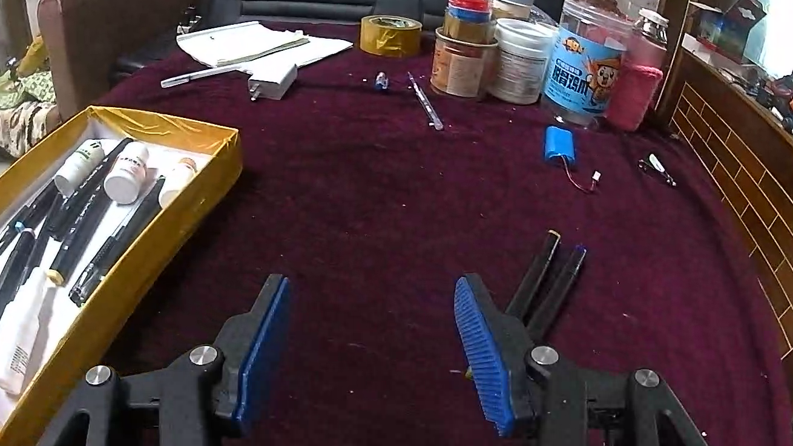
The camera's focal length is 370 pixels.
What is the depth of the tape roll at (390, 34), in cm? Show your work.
Actual span ≈ 10.5 cm
Opposite edges: (359, 33), (421, 39)
Span in pixels = √((421 - 359)² + (39 - 33)²) = 62 px
Depth = focal length · actual span / span in pixels = 370 · 10.5 / 62 = 62.7 cm
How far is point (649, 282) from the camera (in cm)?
24.9
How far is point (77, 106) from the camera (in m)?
1.06
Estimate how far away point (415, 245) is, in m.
0.27
